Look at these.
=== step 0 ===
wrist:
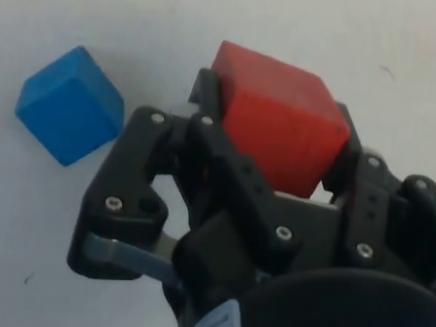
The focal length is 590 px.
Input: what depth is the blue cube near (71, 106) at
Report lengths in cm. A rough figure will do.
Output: Around 37 centimeters.
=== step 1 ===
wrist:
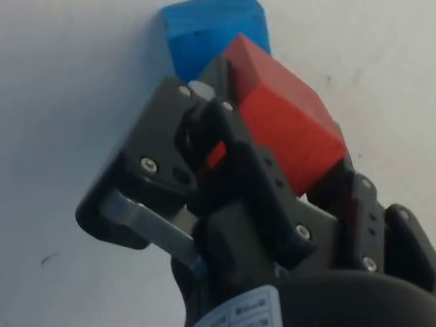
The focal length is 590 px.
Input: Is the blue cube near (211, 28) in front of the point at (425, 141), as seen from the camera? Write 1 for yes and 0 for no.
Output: 1
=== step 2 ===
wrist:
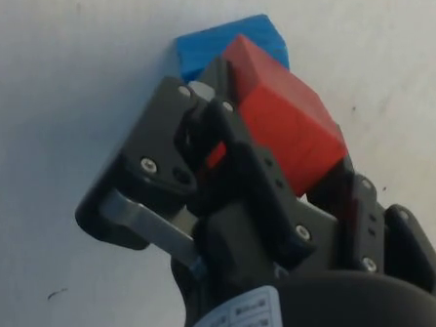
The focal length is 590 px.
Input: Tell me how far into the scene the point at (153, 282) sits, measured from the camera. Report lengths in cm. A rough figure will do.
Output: Around 39 centimeters.
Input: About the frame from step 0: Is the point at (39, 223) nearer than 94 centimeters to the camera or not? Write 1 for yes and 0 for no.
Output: 1
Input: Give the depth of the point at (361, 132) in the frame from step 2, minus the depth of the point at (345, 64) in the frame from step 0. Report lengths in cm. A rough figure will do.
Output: -8 centimeters.
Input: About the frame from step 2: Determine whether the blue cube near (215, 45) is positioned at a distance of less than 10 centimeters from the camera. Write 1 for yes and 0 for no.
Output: 0
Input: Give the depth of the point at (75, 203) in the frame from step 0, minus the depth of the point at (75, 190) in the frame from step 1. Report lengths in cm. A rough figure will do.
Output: 8 centimeters.
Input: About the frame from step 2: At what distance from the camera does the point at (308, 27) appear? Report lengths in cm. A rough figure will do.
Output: Around 32 centimeters.
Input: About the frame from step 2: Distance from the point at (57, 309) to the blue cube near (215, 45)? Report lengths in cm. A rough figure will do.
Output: Around 21 centimeters.
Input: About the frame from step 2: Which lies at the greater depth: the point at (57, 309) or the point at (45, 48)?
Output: The point at (57, 309).
